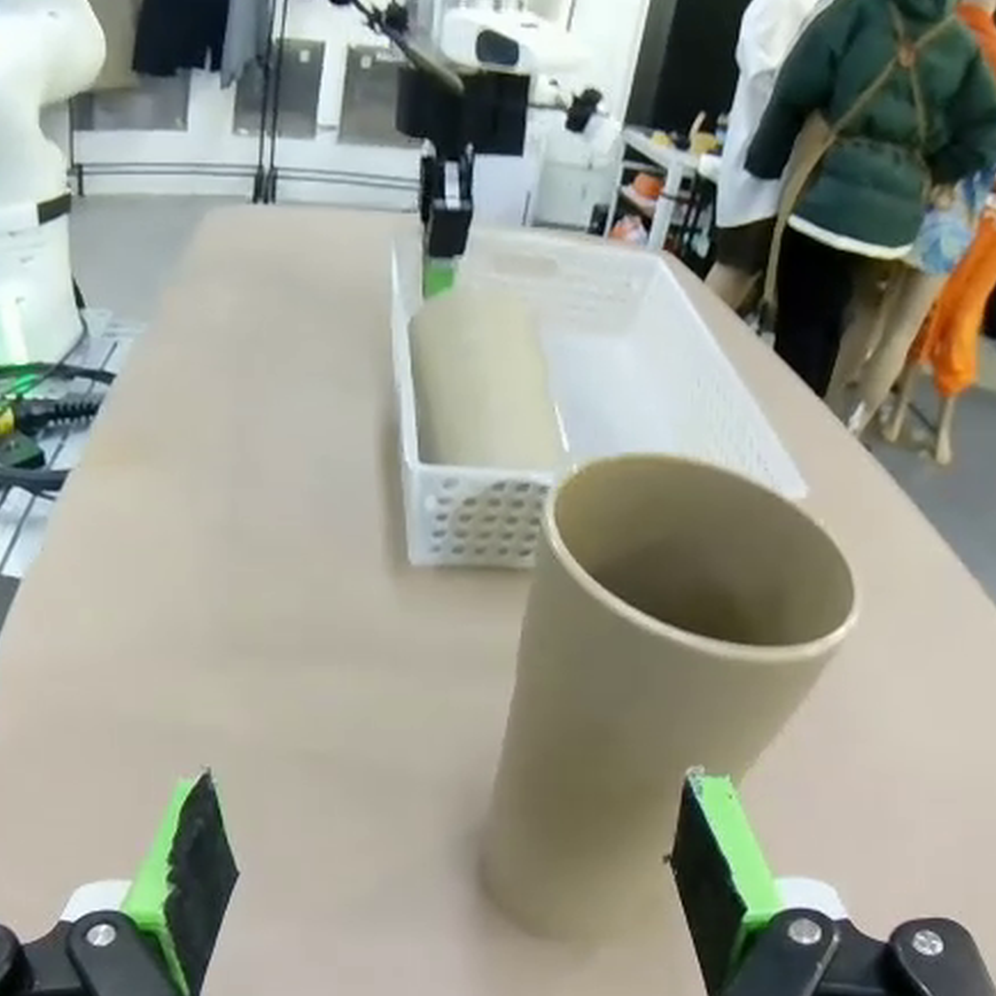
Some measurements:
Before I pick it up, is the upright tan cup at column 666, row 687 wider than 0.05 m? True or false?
True.
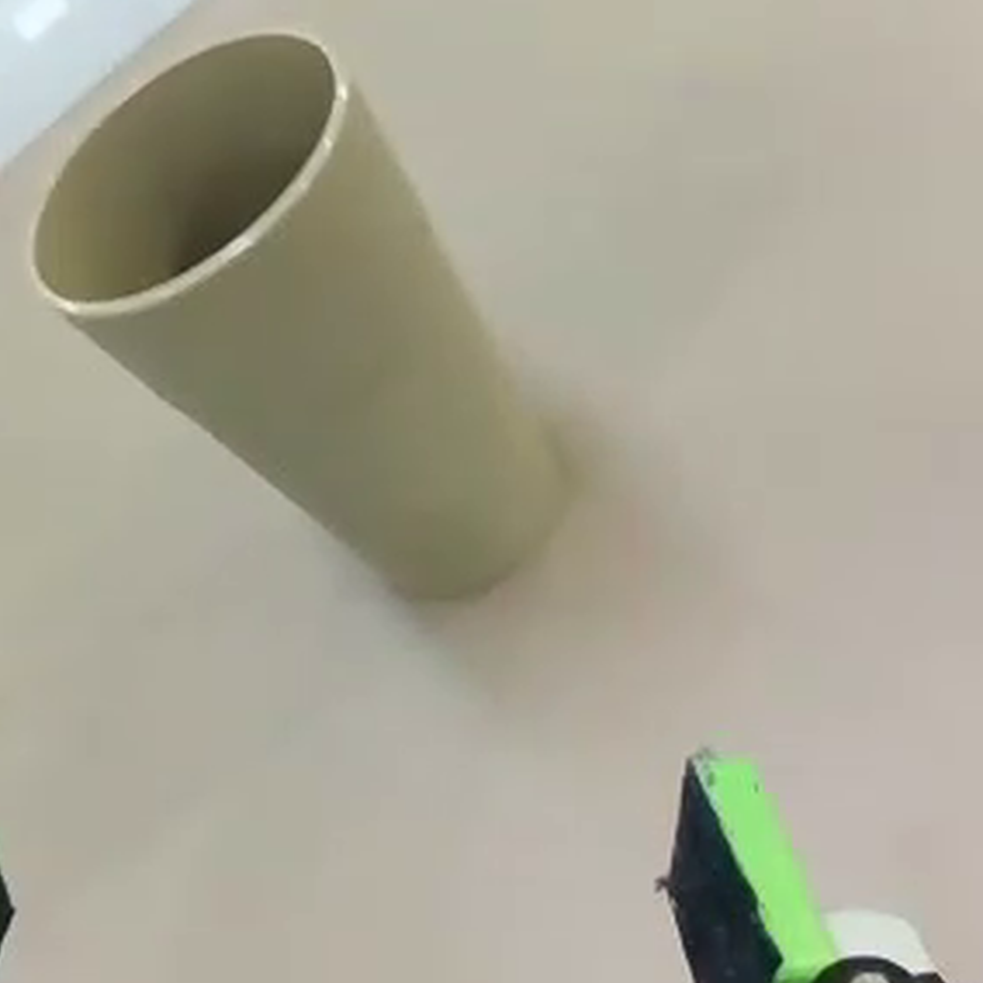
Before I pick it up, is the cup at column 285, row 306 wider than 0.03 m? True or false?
True.
